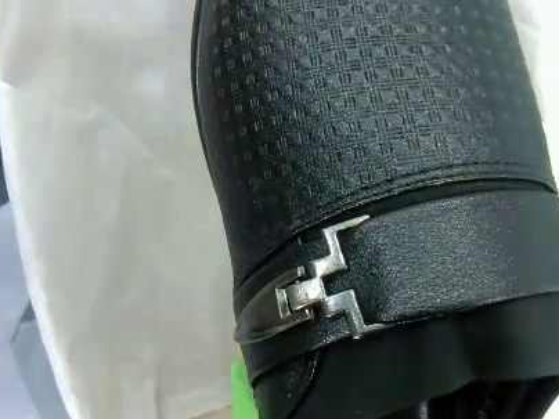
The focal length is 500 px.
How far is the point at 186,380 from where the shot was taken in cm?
30.1

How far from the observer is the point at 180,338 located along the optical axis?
30.3 centimetres

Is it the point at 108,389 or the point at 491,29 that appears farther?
the point at 108,389

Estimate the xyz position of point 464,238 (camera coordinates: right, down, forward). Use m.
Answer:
(0.035, 0.005, 0.090)

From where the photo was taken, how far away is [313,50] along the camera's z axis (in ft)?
0.347

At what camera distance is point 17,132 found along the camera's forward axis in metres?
0.160

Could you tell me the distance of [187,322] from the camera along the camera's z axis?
30.2cm

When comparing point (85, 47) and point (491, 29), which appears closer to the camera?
point (491, 29)

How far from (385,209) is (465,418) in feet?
0.189

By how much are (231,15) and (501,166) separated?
0.238 ft

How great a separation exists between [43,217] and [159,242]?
0.121m

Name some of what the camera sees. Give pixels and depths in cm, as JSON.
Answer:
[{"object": "white tissue paper", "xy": [108, 166], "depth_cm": 22.9}]

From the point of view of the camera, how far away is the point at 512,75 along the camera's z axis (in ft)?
0.349

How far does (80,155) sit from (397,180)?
0.501ft

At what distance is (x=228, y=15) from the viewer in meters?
0.120

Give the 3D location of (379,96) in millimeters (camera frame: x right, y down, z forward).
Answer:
(21, -23, 100)

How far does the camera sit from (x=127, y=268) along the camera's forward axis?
25.0 centimetres

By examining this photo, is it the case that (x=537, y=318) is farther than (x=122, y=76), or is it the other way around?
(x=122, y=76)
